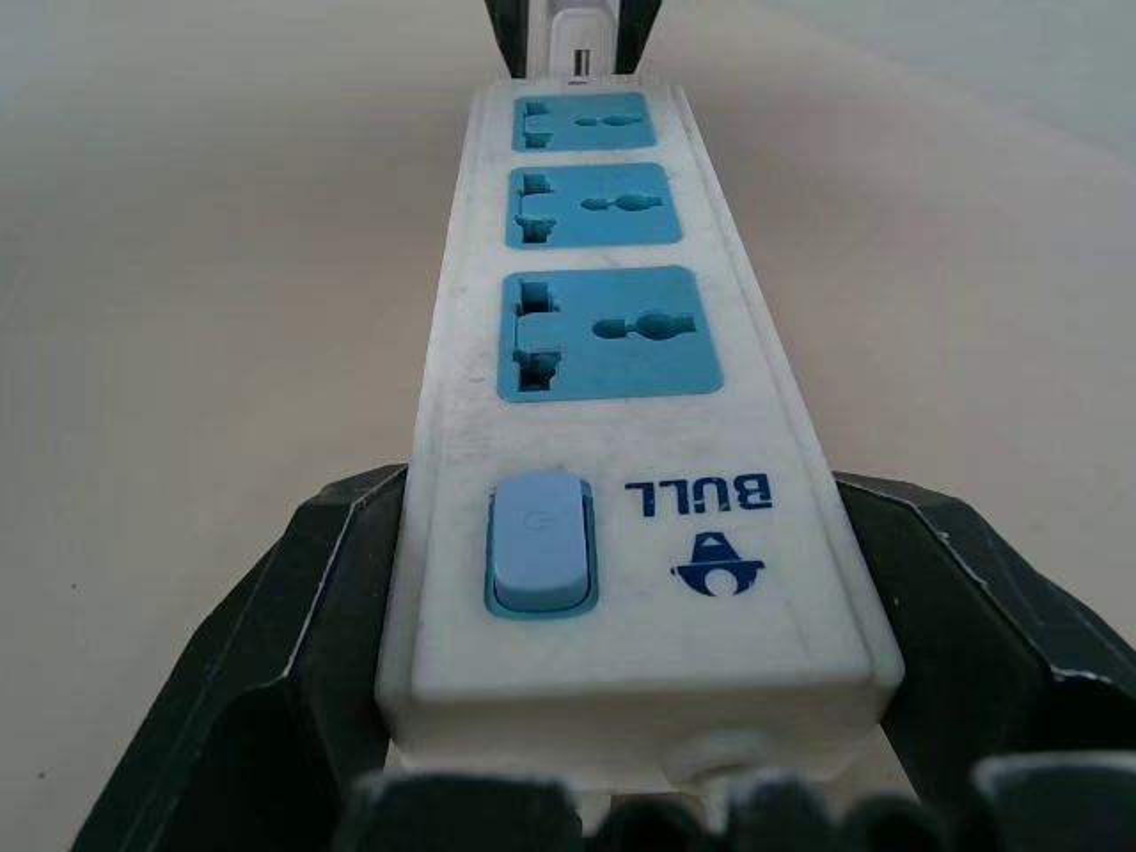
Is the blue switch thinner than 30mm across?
yes
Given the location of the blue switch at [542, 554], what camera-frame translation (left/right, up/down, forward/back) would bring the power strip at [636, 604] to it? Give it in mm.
left: 10mm, up: 5mm, forward: 2mm
